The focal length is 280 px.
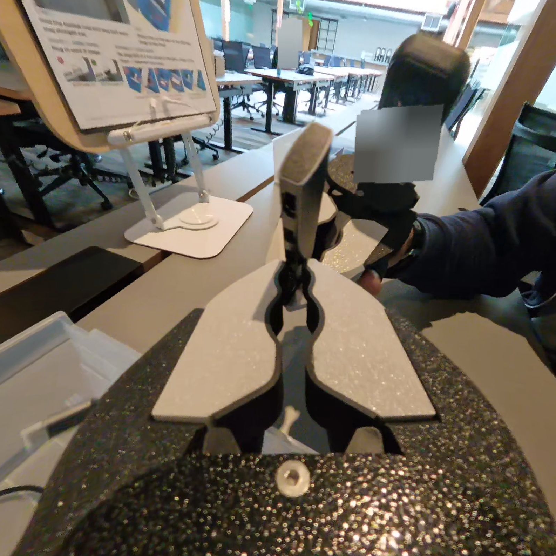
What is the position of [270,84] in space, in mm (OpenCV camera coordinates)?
(-70, -2672, 4066)

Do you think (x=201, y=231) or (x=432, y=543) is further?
(x=201, y=231)

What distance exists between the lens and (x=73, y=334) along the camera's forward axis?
0.234 m

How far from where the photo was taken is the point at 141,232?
50.8 cm

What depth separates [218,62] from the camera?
278.9 cm

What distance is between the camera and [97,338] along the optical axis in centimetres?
21.7

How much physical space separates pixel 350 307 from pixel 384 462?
5.0cm

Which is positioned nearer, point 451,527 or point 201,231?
point 451,527

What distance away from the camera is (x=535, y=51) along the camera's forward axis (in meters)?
1.335

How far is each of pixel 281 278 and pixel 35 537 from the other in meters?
0.091

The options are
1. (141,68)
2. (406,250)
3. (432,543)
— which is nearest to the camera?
(432,543)

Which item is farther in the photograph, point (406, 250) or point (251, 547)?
point (406, 250)

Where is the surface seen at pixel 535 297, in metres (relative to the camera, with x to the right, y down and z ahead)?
(0.409, 0.033, 0.417)

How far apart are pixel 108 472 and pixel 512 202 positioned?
0.483m

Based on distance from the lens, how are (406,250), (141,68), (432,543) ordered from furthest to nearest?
(141,68), (406,250), (432,543)

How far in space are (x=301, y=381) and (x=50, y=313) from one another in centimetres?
31.0

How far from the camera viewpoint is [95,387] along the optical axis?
0.263 meters

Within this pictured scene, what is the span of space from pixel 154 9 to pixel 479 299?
26.44 inches

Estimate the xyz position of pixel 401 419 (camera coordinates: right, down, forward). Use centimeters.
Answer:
(2.8, 3.2, 5.9)

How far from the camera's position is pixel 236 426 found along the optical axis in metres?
0.066

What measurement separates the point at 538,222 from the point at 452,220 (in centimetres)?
10.2

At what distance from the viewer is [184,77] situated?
50.6 centimetres

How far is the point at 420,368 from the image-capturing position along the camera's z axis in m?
0.070
